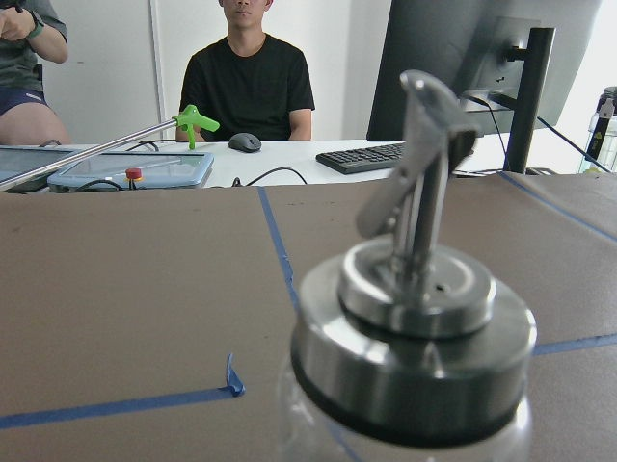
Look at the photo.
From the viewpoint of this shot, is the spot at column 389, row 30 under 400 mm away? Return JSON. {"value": false}
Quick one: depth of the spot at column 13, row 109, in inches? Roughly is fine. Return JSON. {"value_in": 52}
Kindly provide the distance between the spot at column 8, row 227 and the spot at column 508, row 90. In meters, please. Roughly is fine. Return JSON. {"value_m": 0.86}
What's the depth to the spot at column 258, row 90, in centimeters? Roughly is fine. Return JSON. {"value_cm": 165}
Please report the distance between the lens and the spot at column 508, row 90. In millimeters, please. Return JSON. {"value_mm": 872}
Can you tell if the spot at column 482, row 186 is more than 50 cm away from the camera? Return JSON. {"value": true}
